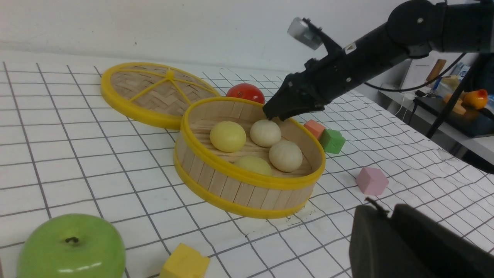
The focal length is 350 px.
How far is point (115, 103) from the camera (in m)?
0.548
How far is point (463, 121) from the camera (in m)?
1.236
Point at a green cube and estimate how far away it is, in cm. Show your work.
Position in the image: (332, 140)
Opposite edges: (320, 136), (342, 146)
Size in pixels = sqrt((342 - 320)**2 + (146 - 136)**2) = 24 px
Physical size ~ 4.5 cm
Depth = focal length * physical size / size in pixels = 350 * 4.5 / 24 = 65.6 cm
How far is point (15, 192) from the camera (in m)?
0.365
